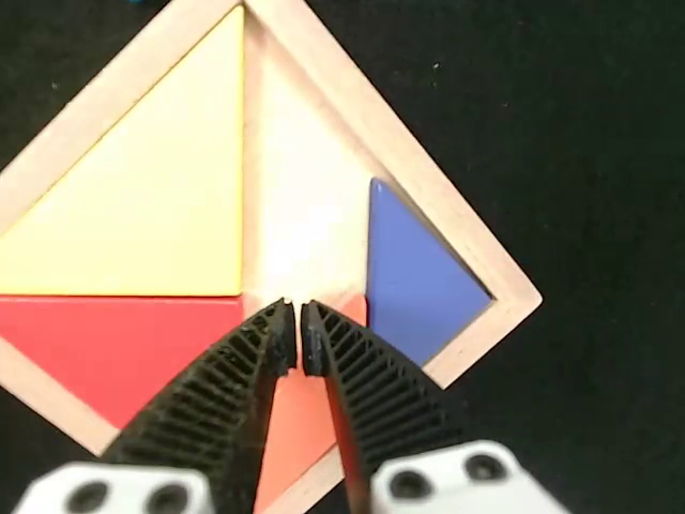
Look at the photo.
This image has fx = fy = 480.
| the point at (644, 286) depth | 156 mm |
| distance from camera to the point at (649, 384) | 165 mm |
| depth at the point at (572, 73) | 136 mm |
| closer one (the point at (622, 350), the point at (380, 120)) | the point at (380, 120) |
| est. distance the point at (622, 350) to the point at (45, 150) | 177 mm |
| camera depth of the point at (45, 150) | 114 mm |
